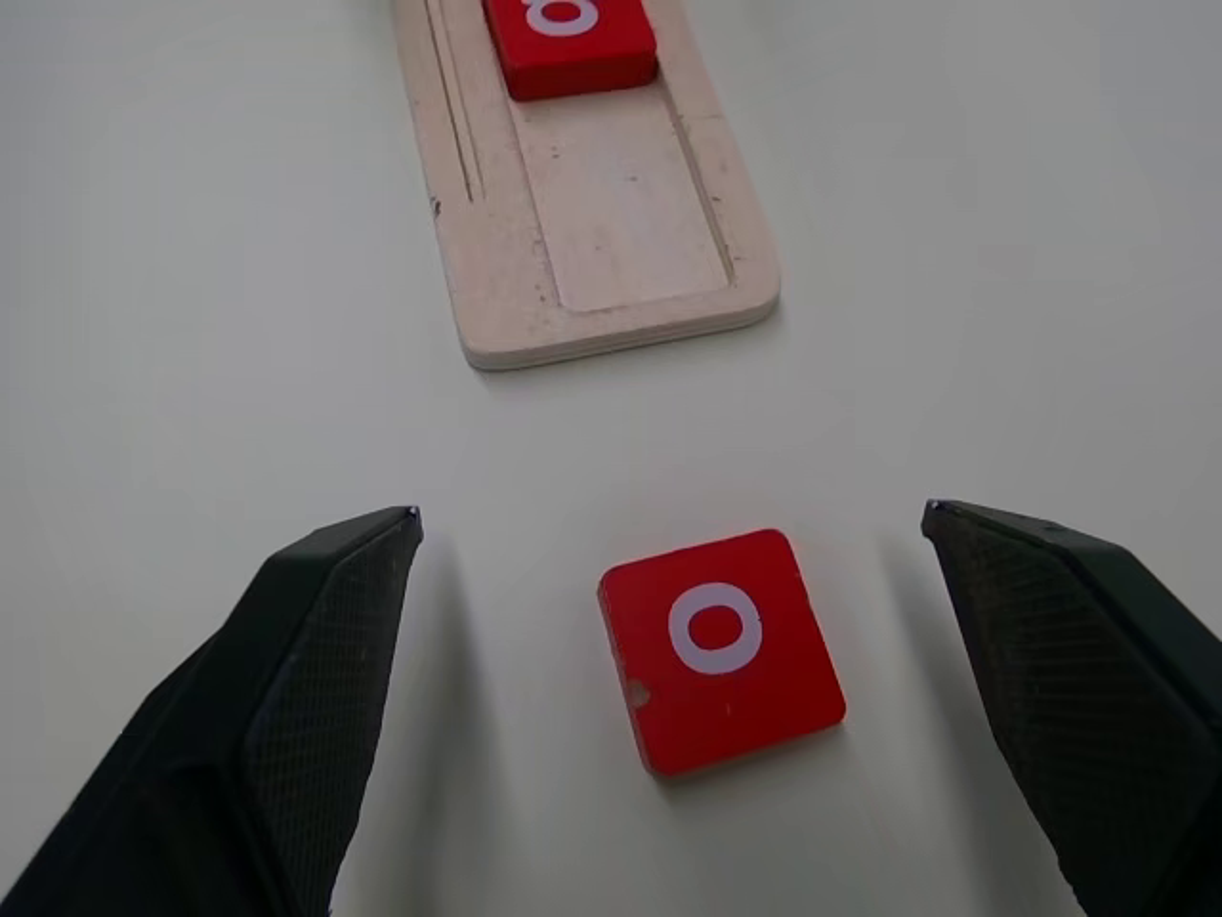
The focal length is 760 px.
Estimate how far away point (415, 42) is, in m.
0.15
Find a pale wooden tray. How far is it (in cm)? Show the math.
Position in the image: (600, 220)
Edges: (430, 192), (727, 129)
Apparent span = sqrt((727 - 430)**2 + (192 - 129)**2) = 304 px
Actual span ~ 6.2 cm
Distance from the camera = focal length * actual span / apparent span = 760 * 6.2 / 304 = 15.5 cm
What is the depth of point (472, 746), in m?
0.12
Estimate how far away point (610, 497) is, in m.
0.14
